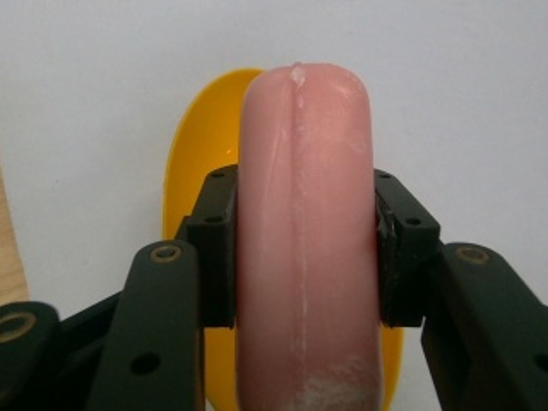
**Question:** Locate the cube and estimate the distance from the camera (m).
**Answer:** no cube visible

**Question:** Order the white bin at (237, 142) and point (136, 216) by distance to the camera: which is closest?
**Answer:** white bin not visible

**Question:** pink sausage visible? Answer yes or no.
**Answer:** yes

